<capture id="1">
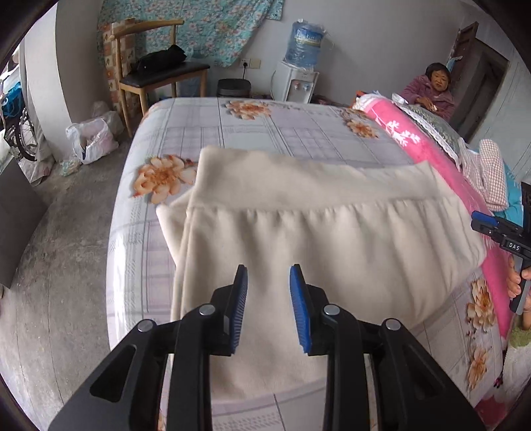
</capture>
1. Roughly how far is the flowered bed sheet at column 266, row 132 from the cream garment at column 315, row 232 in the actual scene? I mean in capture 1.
0.227 m
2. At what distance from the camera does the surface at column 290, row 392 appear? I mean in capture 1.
0.116 m
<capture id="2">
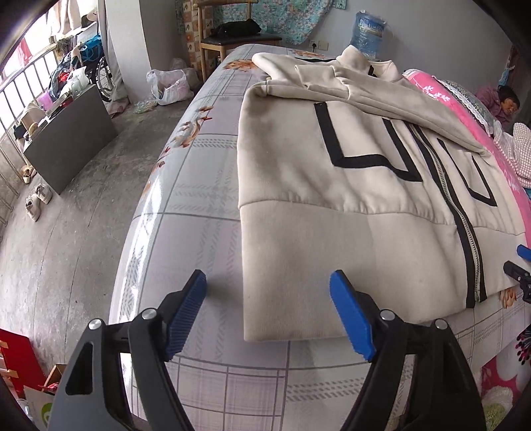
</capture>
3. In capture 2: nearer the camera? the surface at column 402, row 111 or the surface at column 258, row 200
the surface at column 258, row 200
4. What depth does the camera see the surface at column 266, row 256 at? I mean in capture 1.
0.173 m
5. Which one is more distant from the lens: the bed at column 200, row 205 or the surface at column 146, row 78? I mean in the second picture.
the surface at column 146, row 78
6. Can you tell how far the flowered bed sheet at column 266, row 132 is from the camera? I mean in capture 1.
0.333 m
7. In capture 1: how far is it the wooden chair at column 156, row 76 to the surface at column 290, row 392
1.072 m
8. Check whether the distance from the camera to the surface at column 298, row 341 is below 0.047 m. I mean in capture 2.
no
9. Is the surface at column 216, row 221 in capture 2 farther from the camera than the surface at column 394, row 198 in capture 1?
no
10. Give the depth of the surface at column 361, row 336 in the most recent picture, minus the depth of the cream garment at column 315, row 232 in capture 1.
-0.120 m
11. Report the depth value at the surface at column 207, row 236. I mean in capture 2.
0.139 m
